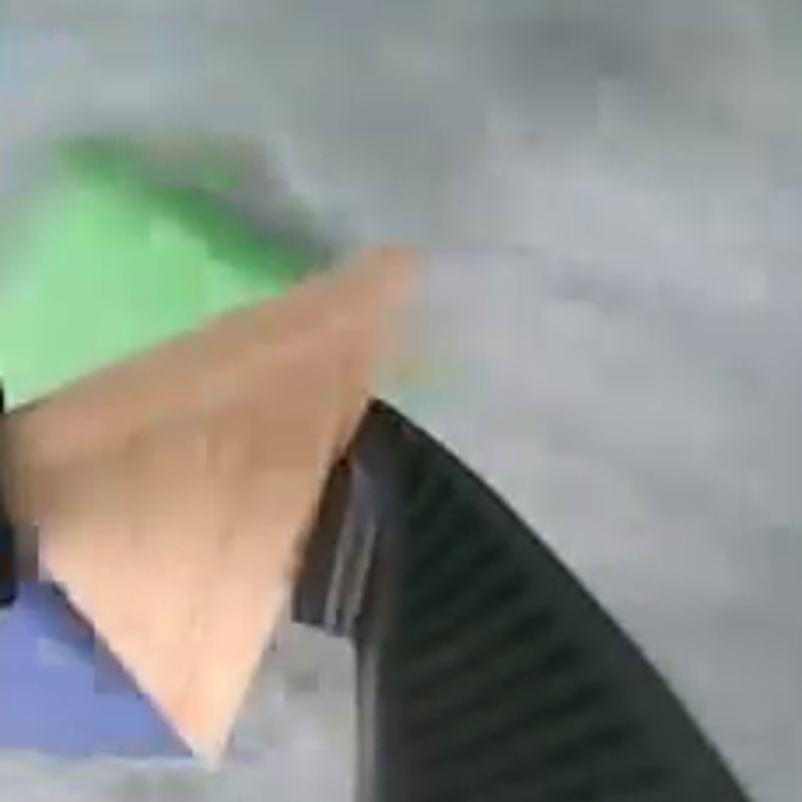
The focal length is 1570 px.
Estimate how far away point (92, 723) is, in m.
0.172
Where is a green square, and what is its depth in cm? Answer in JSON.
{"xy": [85, 278], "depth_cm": 15.5}
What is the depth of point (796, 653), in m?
0.177
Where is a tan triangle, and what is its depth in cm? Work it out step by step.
Position in the image: (197, 450)
Endpoints: (50, 394), (315, 506)
Span in pixels = sqrt((315 - 50)^2 + (506 - 394)^2) = 288 px
Actual span ≈ 2.1 cm
Distance = focal length * actual span / span in pixels = 1570 * 2.1 / 288 = 11.4 cm
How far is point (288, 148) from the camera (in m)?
0.158
